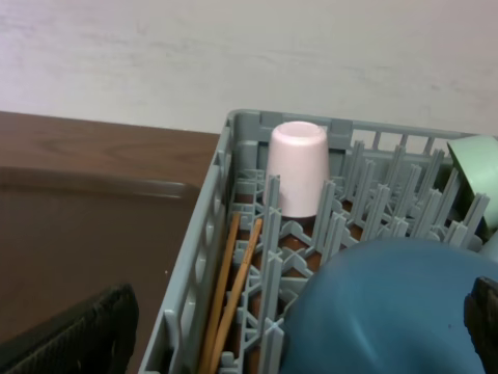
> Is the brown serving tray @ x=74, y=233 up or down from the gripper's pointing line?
It's down.
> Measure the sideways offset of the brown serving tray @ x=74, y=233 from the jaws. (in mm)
Roughly 229 millimeters to the left.
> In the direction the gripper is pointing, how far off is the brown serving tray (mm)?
218 millimeters along the approach axis.
